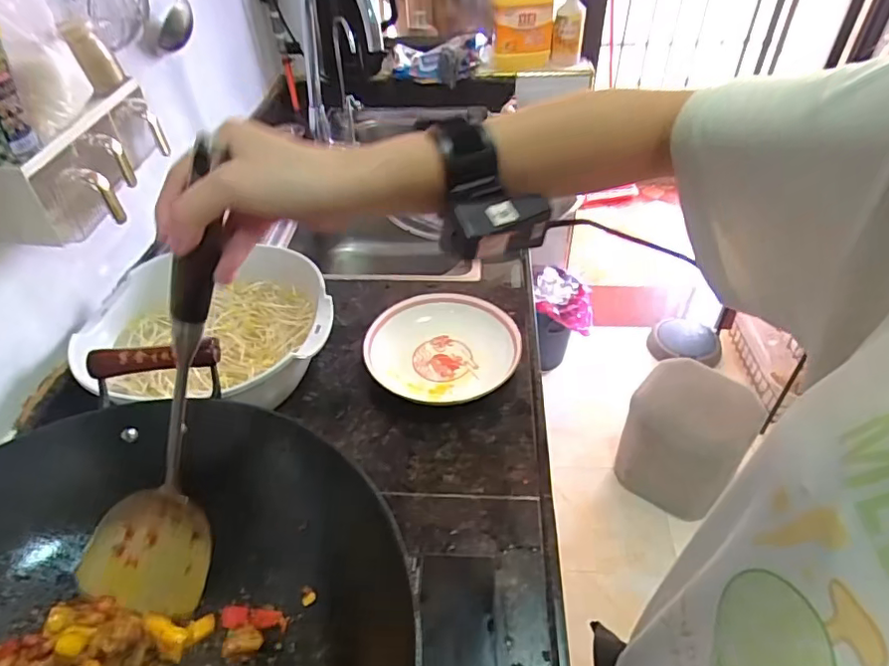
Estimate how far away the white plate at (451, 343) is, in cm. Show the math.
Edges: (363, 349), (522, 349)
Physical size ≈ 21.7 cm
Size in pixels = 522 - 363 = 159 px
Focal length ≈ 560 px
Depth = focal length * physical size / size in pixels = 560 * 21.7 / 159 = 76.4 cm
